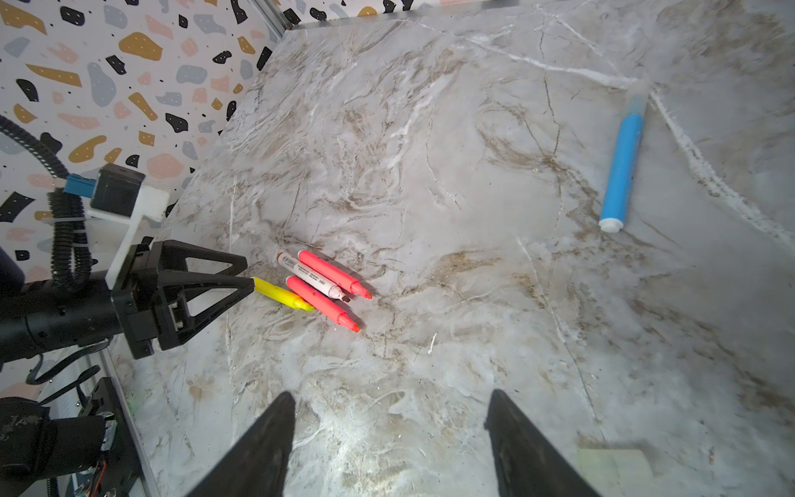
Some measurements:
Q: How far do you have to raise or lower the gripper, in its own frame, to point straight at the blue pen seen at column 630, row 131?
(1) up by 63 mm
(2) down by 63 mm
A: 1
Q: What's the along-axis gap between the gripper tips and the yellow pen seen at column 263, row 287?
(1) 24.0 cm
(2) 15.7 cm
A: 1
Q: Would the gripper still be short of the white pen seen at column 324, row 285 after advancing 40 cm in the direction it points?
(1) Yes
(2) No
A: 2
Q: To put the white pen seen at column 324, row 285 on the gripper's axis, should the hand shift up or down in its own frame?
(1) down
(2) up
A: 1
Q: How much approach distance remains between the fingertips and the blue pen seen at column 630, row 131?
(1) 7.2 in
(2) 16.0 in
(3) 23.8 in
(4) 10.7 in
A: 1
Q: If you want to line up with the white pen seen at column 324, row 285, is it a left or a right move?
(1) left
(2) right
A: 1
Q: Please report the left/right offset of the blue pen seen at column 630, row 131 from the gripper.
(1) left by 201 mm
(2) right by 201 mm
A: 2
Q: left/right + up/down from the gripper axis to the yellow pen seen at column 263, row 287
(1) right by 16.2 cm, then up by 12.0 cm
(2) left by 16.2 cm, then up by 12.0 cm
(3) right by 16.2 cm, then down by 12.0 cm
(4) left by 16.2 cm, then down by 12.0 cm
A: 4
